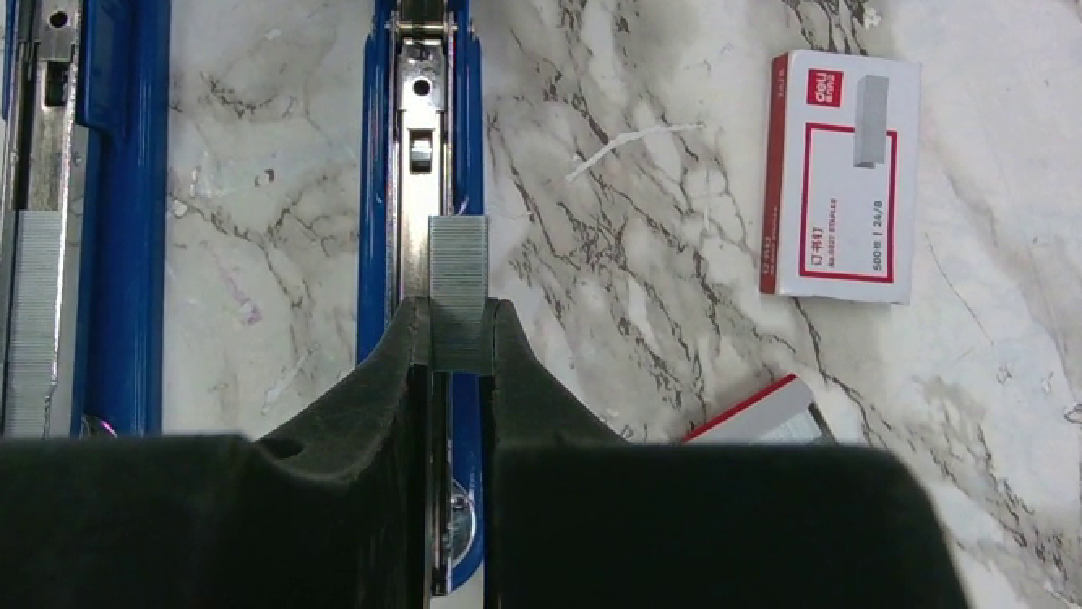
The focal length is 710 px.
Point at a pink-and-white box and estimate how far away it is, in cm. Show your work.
Location: (844, 98)
Opposite edges: (834, 298), (848, 56)
Span in the image = √((848 − 834)² + (298 − 56)²) = 242 px
Real span ≈ 6.7 cm
Depth = focal length × real span / span in the image = 710 × 6.7 / 242 = 19.7 cm
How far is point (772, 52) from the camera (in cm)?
20.5
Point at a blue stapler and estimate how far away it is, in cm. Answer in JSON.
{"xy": [75, 369], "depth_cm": 16.7}
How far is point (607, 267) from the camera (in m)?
0.199
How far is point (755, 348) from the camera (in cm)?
20.0
